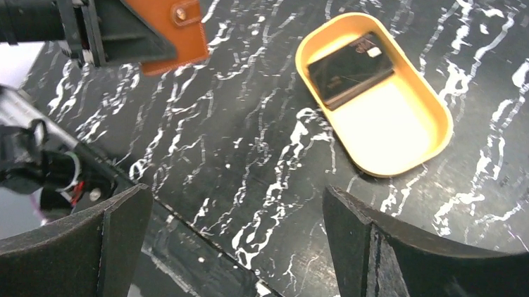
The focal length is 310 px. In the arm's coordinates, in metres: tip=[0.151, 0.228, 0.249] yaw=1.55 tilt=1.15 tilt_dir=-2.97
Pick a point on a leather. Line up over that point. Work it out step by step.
Leather: pixel (164, 3)
Where the gripper would land: (321, 212)
Offset right in the picture: about -0.107 m
Offset up in the picture: about 0.192 m
Picture right, in the arm's axes = (cos(yaw), sin(yaw)) = (cos(1.55), sin(1.55)) = (0.021, 1.000)
Picture up, in the arm's axes = (-sin(yaw), cos(yaw)) = (-1.000, 0.021)
Move = offset right * picture right + offset up * picture up = -0.107 * (0.021, 1.000) + 0.192 * (-1.000, 0.021) = (-0.194, -0.103) m
Target = tip + move = (0.151, 0.228) + (-0.194, -0.103) = (-0.043, 0.125) m
Length of the move = sqrt((-0.194)^2 + (-0.103)^2) = 0.220 m
Lined up before the move (within 0.02 m)? 0.220 >= 0.02, so no
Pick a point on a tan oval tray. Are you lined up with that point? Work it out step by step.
Tan oval tray: pixel (392, 124)
Where the gripper would land: (321, 212)
Offset right in the picture: about 0.087 m
Offset up in the picture: about 0.095 m
Picture right, in the arm's axes = (cos(yaw), sin(yaw)) = (cos(1.55), sin(1.55)) = (0.021, 1.000)
Picture up, in the arm's axes = (-sin(yaw), cos(yaw)) = (-1.000, 0.021)
Move = offset right * picture right + offset up * picture up = 0.087 * (0.021, 1.000) + 0.095 * (-1.000, 0.021) = (-0.093, 0.089) m
Target = tip + move = (0.151, 0.228) + (-0.093, 0.089) = (0.058, 0.317) m
Length of the move = sqrt((-0.093)^2 + 0.089^2) = 0.129 m
Lined up (within 0.02 m)? 0.129 >= 0.02, so no
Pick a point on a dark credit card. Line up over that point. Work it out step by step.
Dark credit card: pixel (344, 73)
Where the gripper would land: (321, 212)
Offset right in the picture: about 0.042 m
Offset up in the picture: about 0.157 m
Picture right, in the arm's axes = (cos(yaw), sin(yaw)) = (cos(1.55), sin(1.55)) = (0.021, 1.000)
Picture up, in the arm's axes = (-sin(yaw), cos(yaw)) = (-1.000, 0.021)
Move = offset right * picture right + offset up * picture up = 0.042 * (0.021, 1.000) + 0.157 * (-1.000, 0.021) = (-0.156, 0.045) m
Target = tip + move = (0.151, 0.228) + (-0.156, 0.045) = (-0.005, 0.273) m
Length of the move = sqrt((-0.156)^2 + 0.045^2) = 0.162 m
Lined up before the move (within 0.02 m)? 0.162 >= 0.02, so no
